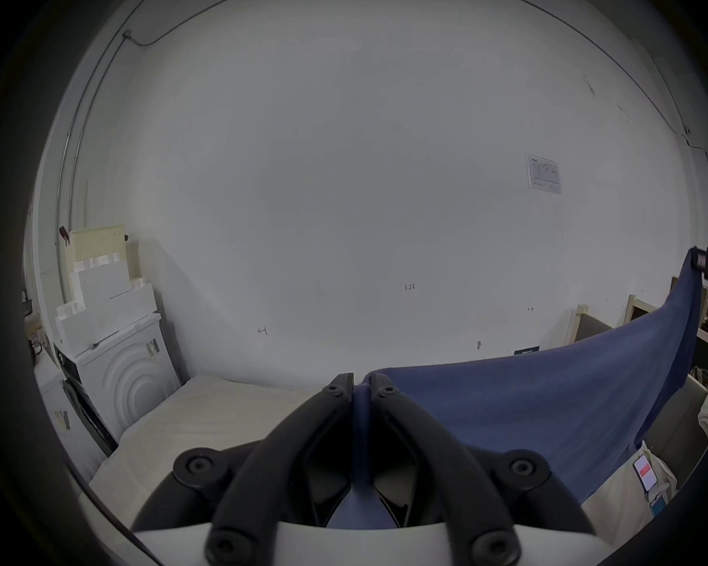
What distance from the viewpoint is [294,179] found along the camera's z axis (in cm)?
79.7

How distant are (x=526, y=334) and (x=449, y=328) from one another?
0.445 metres

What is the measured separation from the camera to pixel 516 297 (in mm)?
828

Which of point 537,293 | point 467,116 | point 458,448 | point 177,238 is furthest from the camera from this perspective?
point 177,238

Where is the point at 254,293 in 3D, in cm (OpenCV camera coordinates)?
(-43.5, 4.6, 91.4)

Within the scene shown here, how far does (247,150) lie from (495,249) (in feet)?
3.715

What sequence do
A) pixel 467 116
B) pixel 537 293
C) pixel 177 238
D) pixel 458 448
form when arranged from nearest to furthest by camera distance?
1. pixel 458 448
2. pixel 467 116
3. pixel 537 293
4. pixel 177 238

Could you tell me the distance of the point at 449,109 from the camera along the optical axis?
67.8 centimetres

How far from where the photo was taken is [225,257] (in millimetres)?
890

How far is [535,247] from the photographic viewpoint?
0.773 meters

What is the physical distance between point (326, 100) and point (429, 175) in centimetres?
53.2

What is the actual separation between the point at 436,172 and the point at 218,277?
1035 millimetres

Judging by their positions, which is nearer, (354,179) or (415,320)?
(354,179)

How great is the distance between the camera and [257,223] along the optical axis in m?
0.847

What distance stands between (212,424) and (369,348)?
2.401 ft

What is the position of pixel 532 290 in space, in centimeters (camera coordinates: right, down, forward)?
(82.1, 3.7, 81.4)

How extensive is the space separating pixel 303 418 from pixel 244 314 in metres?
1.001

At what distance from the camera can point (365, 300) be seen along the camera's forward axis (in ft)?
2.888

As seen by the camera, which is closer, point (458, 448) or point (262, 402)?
point (458, 448)

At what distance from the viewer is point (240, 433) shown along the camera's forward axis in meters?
0.628

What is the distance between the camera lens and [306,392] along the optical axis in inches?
36.04

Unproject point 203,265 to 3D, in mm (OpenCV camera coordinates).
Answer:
(-714, -81, 909)
